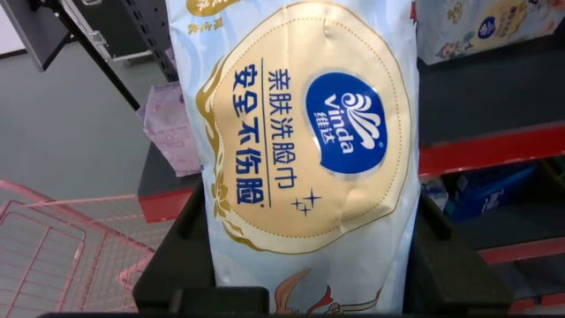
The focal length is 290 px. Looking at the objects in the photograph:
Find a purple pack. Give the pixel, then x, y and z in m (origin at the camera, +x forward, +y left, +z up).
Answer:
(172, 132), at (0.337, 0.125, 0.036)

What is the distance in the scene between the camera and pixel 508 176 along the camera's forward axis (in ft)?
2.027

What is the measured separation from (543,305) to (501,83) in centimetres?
90.0

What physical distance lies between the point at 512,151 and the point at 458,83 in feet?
0.404

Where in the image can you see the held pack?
[308,115]

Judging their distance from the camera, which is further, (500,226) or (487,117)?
(500,226)

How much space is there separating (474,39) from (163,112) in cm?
45.4

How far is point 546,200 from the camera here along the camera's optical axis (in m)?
0.720

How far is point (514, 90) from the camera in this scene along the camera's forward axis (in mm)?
404

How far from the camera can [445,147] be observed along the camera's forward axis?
36.9 centimetres

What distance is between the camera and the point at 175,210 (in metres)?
0.411

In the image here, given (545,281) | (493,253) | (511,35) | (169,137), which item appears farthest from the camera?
(545,281)

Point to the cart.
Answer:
[53,238]

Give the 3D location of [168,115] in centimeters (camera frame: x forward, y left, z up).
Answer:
(33.9, 13.1, 5.7)

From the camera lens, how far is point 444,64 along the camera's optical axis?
464 mm

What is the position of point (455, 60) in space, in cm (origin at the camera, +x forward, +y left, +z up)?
(46.5, -27.8, 16.6)

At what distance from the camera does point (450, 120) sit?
0.389 m

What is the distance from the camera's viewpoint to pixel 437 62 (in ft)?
1.512

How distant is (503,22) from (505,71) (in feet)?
0.234

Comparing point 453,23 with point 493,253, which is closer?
point 453,23
